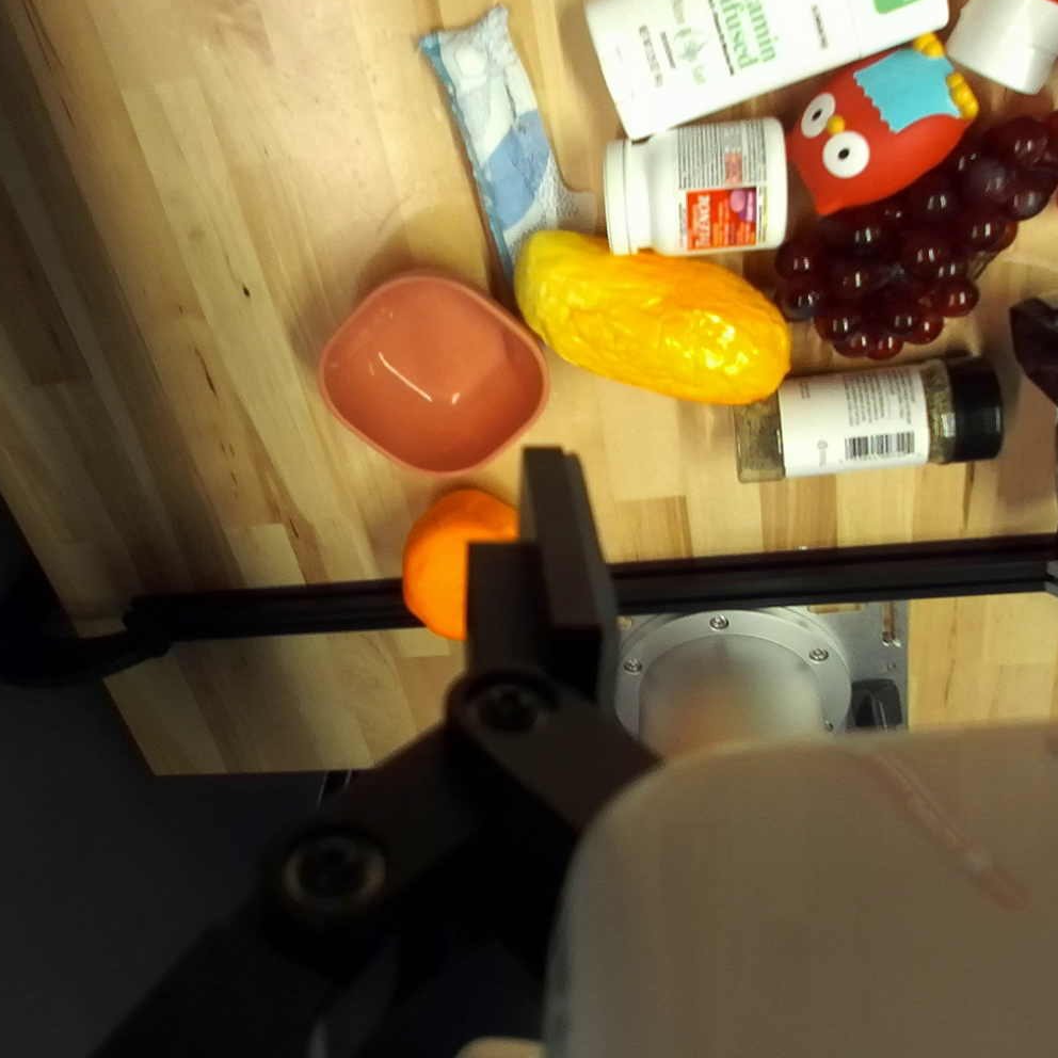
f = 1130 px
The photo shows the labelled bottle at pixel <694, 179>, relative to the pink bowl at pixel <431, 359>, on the right.
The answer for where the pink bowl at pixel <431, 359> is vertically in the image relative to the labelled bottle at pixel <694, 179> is down.
